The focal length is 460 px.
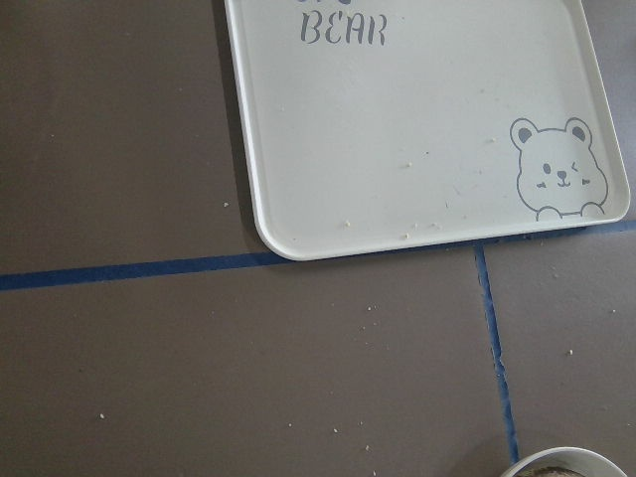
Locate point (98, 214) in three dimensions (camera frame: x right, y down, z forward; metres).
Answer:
(-0.148, -0.018, 0.311)

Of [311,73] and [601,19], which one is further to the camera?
[601,19]

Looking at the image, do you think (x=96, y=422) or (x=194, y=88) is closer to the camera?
(x=96, y=422)

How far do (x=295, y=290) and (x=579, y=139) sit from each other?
33.6cm

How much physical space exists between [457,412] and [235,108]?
0.298 m

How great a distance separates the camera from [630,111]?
1.643 feet

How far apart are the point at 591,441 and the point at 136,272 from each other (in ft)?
1.345

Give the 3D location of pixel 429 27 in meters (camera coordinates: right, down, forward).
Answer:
(0.103, -0.199, 0.429)

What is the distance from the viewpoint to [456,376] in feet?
1.238

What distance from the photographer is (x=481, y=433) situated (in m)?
0.376

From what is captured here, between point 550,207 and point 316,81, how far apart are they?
24.9 centimetres

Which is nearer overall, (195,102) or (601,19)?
(195,102)

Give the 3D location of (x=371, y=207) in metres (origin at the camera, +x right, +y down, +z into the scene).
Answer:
(0.043, -0.028, 0.377)

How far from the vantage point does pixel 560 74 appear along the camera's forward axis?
474 millimetres

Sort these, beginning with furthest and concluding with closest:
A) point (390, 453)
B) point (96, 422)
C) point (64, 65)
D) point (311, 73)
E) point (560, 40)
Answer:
point (560, 40) > point (311, 73) > point (390, 453) > point (64, 65) > point (96, 422)

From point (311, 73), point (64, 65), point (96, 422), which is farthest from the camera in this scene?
point (311, 73)

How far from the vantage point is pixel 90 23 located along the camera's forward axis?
1.085 feet

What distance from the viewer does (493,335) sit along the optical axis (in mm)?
395

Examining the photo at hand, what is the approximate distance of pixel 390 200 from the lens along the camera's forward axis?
15.10 inches

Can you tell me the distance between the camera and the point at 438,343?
377mm

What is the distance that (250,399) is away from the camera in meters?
0.322

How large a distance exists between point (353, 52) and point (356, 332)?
23.7 centimetres

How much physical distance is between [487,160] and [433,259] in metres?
0.112
